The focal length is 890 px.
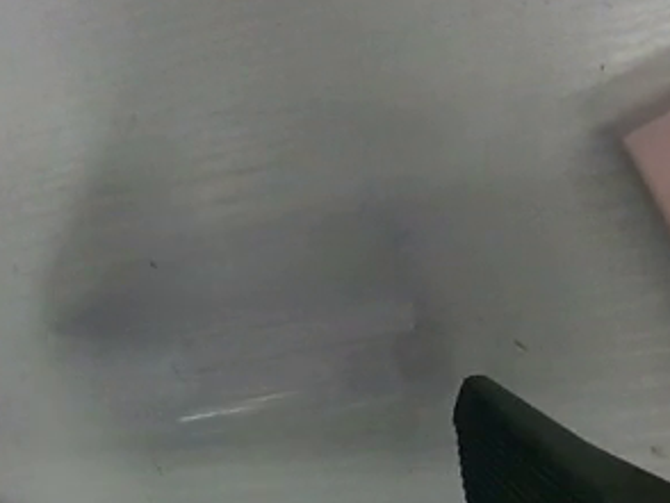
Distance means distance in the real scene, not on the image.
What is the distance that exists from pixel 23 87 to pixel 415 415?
0.290 ft

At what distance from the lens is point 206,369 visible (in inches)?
6.35

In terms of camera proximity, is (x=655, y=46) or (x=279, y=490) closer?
(x=655, y=46)

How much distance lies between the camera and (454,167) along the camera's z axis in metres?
0.142

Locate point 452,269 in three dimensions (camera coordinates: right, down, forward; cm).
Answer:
(1.9, 0.3, 14.9)

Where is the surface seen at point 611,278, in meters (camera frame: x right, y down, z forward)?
(0.045, 0.005, 0.148)

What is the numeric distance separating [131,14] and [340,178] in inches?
1.63

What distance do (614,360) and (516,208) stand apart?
0.033m

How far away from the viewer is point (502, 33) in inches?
5.24

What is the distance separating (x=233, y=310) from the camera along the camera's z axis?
156mm

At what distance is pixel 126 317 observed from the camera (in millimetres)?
158

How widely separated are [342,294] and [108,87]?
0.170 ft

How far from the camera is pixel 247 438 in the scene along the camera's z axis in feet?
0.548

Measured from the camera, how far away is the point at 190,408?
0.542 feet

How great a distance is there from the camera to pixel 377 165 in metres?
0.143

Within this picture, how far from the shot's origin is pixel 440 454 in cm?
16.5

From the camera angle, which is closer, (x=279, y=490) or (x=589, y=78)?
(x=589, y=78)

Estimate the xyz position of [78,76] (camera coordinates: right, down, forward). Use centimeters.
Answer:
(-4.1, -2.8, 14.0)

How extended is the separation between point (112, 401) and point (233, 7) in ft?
0.254

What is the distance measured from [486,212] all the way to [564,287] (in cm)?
1.9
